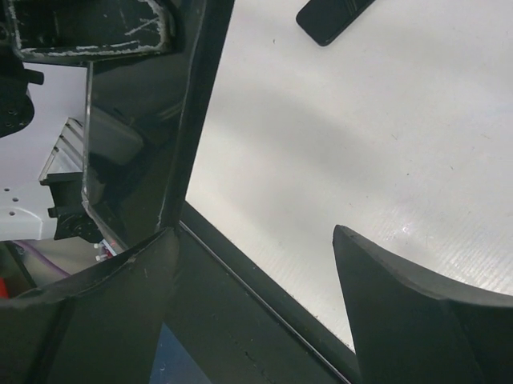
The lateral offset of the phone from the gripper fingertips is 88 mm to the right.
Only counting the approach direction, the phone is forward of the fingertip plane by 358 mm.
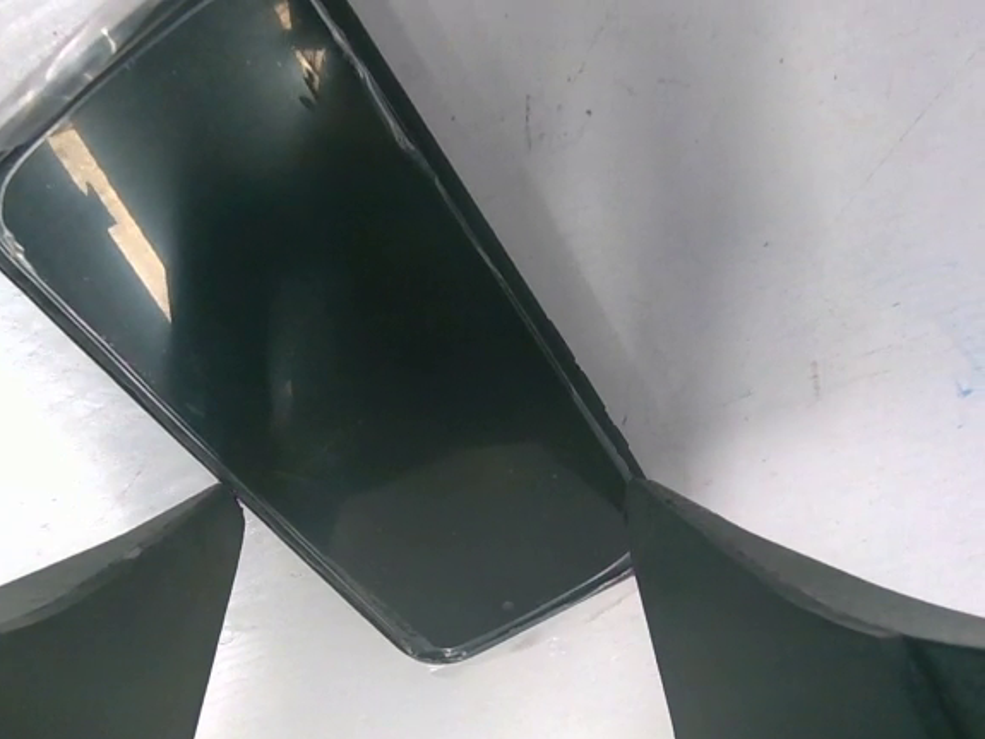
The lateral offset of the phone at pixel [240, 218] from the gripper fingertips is 33 mm to the left.
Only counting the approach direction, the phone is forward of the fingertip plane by 18 mm.
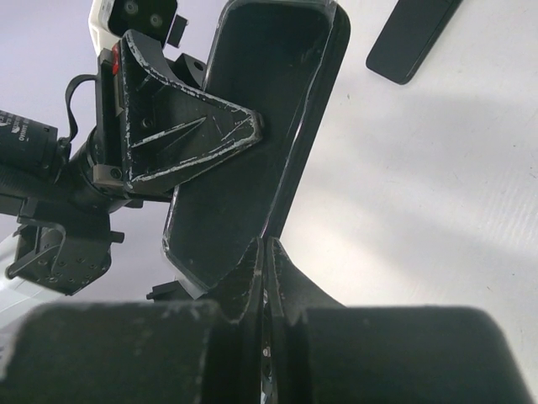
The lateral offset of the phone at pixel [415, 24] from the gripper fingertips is 152 mm to the right.
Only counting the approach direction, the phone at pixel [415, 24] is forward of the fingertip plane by 278 mm.
